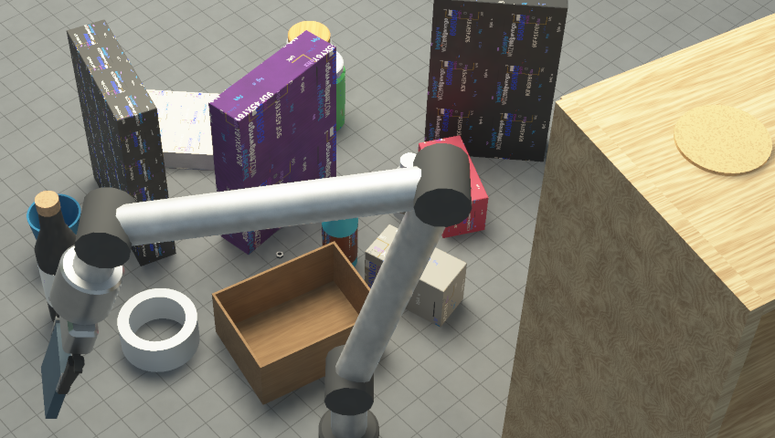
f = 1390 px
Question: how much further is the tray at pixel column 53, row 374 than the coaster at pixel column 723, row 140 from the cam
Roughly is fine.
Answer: 0.4 metres.

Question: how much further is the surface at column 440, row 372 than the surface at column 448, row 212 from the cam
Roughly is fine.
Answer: 0.5 metres.

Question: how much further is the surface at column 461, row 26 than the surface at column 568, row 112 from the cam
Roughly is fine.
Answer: 0.6 metres.

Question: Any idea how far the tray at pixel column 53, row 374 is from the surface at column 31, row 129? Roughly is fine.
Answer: 0.6 metres.

